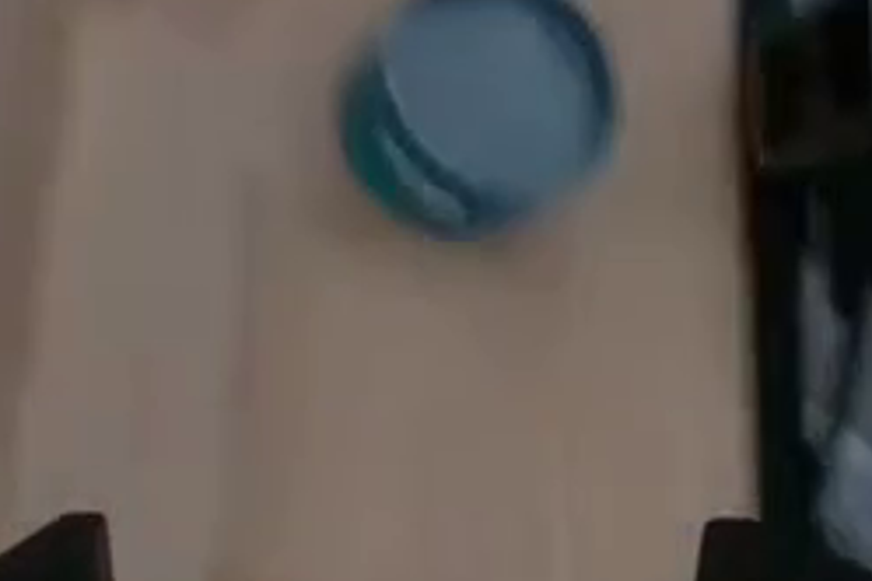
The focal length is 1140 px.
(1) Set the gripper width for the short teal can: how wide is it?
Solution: 69 millimetres
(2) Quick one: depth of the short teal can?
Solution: 276 millimetres
